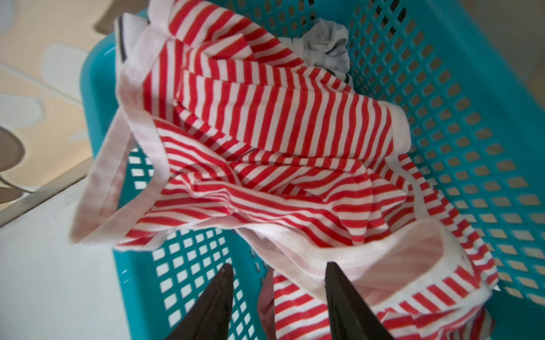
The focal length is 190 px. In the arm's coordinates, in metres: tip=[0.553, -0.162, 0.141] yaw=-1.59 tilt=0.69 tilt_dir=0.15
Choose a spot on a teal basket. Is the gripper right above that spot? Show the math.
Teal basket: at (472, 147)
Going straight down, the gripper lands at: (285, 253)
Gap right in the image ≈ 0.126 m
Gap up in the image ≈ 0.066 m
Image right, in the arm's axes = (cos(yaw), sin(yaw)) = (cos(-1.59), sin(-1.59)) = (-0.019, -1.000)
Image up, in the arm's axes = (-sin(yaw), cos(yaw)) = (1.000, -0.019)
Move = gap right · image right + gap up · image up = 0.126 · (-0.019, -1.000) + 0.066 · (1.000, -0.019) = (0.064, -0.127) m
Target = tip + move = (0.553, -0.162) + (0.064, -0.127) = (0.617, -0.289) m
Length of the move = √(0.064² + (-0.127)²) = 0.142 m
Lined up (within 0.02 m)? 0.142 ≥ 0.02, so no
